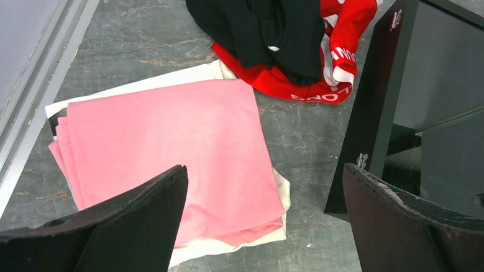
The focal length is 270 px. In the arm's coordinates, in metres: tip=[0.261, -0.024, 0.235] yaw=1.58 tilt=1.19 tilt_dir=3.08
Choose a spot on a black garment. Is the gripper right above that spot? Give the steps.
Black garment: pixel (255, 18)
Spot straight below the gripper: (236, 197)
Gap right in the picture ≈ 0.016 m
Gap up in the picture ≈ 0.239 m
Picture right, in the arm's axes = (cos(yaw), sin(yaw)) = (cos(1.58), sin(1.58)) = (-0.009, 1.000)
Picture up, in the arm's axes = (-sin(yaw), cos(yaw)) = (-1.000, -0.009)
Move = gap right × picture right + gap up × picture up = 0.016 × (-0.009, 1.000) + 0.239 × (-1.000, -0.009) = (-0.239, 0.014) m
New position = tip + move = (0.261, -0.024) + (-0.239, 0.014) = (0.022, -0.010) m
Length of the move = √((-0.239)² + 0.014²) = 0.239 m
Lined up (within 0.02 m)? 0.239 ≥ 0.02, so no
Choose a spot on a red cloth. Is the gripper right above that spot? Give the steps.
Red cloth: pixel (351, 9)
Spot straight below the gripper: (236, 197)
Gap right in the picture ≈ 0.156 m
Gap up in the picture ≈ 0.267 m
Picture right, in the arm's axes = (cos(yaw), sin(yaw)) = (cos(1.58), sin(1.58)) = (-0.009, 1.000)
Picture up, in the arm's axes = (-sin(yaw), cos(yaw)) = (-1.000, -0.009)
Move = gap right × picture right + gap up × picture up = 0.156 × (-0.009, 1.000) + 0.267 × (-1.000, -0.009) = (-0.268, 0.154) m
New position = tip + move = (0.261, -0.024) + (-0.268, 0.154) = (-0.007, 0.130) m
Length of the move = √((-0.268)² + 0.154²) = 0.309 m
Lined up (within 0.02 m)? 0.309 ≥ 0.02, so no
